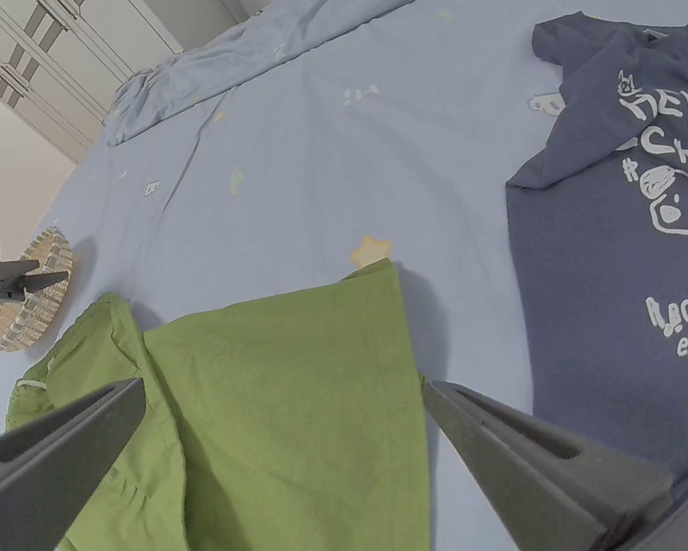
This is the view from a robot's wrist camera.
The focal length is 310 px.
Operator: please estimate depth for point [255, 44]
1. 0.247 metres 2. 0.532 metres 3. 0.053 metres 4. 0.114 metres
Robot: 2
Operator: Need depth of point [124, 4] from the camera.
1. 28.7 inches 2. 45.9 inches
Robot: 1
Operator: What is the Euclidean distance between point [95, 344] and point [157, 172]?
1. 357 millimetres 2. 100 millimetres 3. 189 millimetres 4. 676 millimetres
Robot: 1
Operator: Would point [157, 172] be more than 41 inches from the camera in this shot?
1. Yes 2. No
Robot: 2
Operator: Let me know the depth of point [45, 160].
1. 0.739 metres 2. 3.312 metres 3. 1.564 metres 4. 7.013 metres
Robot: 3
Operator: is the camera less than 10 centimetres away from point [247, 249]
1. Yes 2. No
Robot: 2
